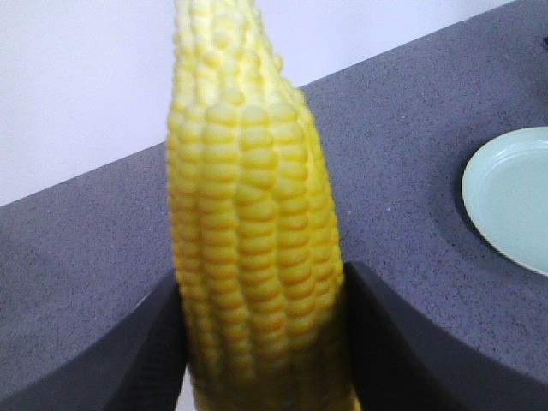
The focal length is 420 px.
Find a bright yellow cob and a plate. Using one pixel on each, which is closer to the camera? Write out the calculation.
Bright yellow cob: pixel (255, 235), depth ≈ 9.0 cm
Plate: pixel (505, 179), depth ≈ 49.0 cm
Compare the depths: 9.0 < 49.0
Closer: bright yellow cob
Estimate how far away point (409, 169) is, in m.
0.54
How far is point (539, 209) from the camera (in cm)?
46.3
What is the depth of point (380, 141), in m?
0.57
